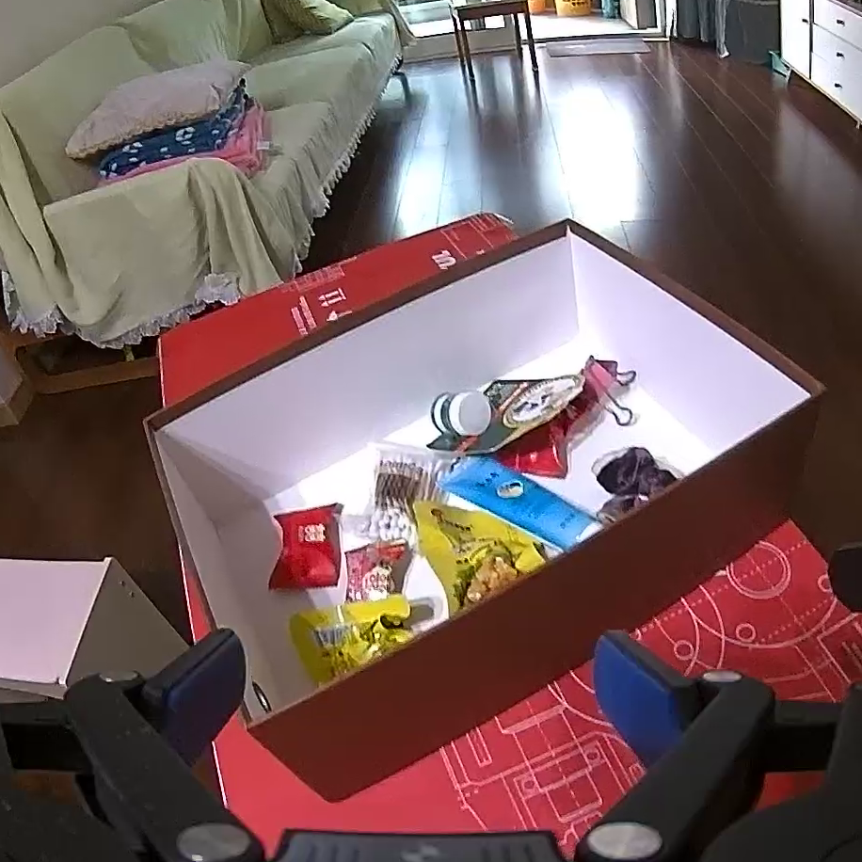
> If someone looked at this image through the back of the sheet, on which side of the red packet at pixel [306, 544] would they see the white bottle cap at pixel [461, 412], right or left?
Left
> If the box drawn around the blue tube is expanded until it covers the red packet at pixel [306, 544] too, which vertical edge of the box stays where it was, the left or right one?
Right
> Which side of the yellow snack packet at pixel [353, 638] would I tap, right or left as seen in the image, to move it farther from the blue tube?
Right
